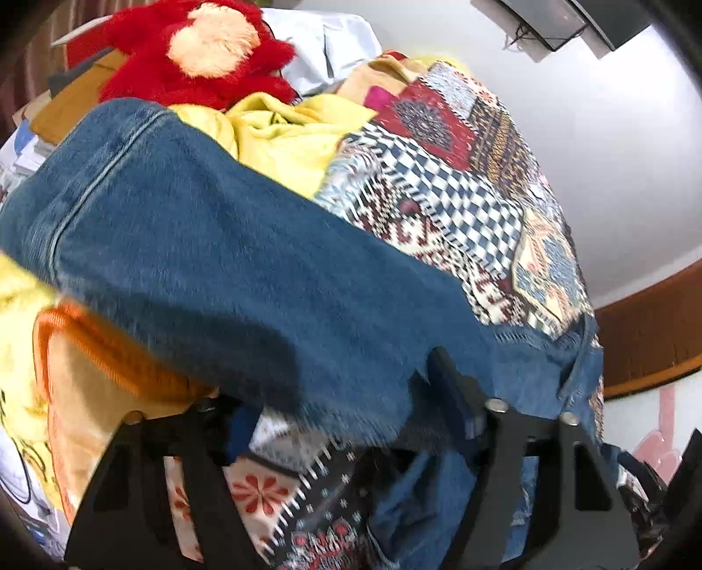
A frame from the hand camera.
> What is the distance between the camera and pixel (524, 223)? I need it in centimetres. A rough figure will do. Reply in plain English.
The estimated depth of pixel (524, 223) from the camera is 31 centimetres.
> Now determine: pixel (216, 73) or pixel (461, 76), which is farther from the camera? Reply in plain English.
Of the two, pixel (216, 73) and pixel (461, 76), the farther is pixel (461, 76).
> depth of pixel (275, 123)
I need it in centimetres. A rough figure will do. Reply in plain English.
Measured from the camera, pixel (275, 123) is 26 centimetres away.
> What distance separates pixel (292, 459) from the camera? I need it in centimetres. A rough figure will do. Reply in plain English.
The range from the camera to pixel (292, 459) is 15 centimetres.
